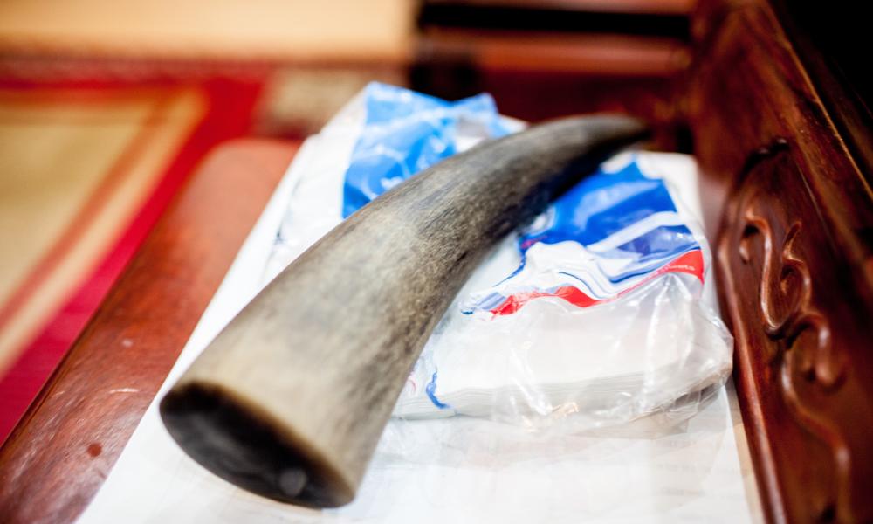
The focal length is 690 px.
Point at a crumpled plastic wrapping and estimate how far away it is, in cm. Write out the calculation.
Location: (541, 283)
Opposite edges: (307, 147), (723, 381)
Size in pixels = sqrt((723 - 307)**2 + (381 - 147)**2) = 477 px
True size ~ 23.0 cm
Depth = focal length * true size / size in pixels = 690 * 23.0 / 477 = 33.3 cm
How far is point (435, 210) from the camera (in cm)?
32.4
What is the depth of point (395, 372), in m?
0.28
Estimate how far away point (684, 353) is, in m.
0.31
